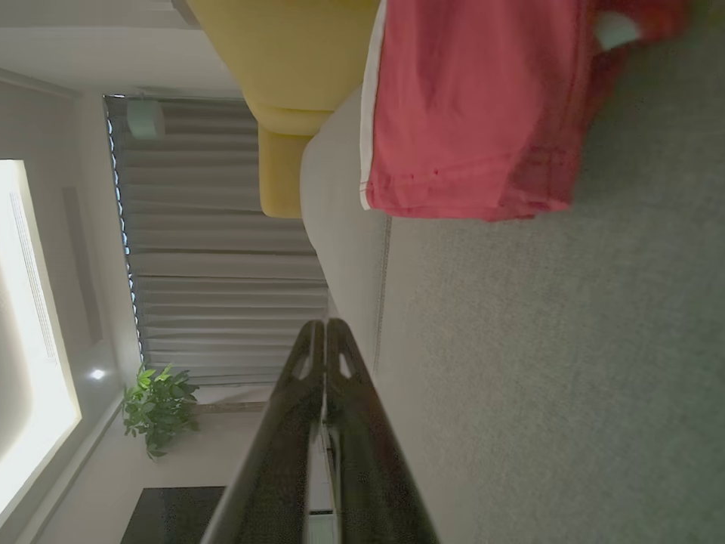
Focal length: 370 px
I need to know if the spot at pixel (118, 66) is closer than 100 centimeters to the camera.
nope
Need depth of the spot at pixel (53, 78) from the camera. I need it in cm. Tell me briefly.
The depth of the spot at pixel (53, 78) is 236.4 centimeters.
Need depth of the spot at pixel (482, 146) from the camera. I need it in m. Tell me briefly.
From where the picture was taken, the spot at pixel (482, 146) is about 0.148 meters away.
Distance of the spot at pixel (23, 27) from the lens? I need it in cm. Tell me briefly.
The camera sees the spot at pixel (23, 27) at a depth of 139.7 centimeters.
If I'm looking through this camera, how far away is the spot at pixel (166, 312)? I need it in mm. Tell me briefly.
Along the camera's viewing axis, the spot at pixel (166, 312) is 3664 millimeters out.
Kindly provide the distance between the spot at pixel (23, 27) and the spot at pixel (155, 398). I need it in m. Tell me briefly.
From the spot at pixel (23, 27) to the spot at pixel (155, 398) it is 2.760 meters.
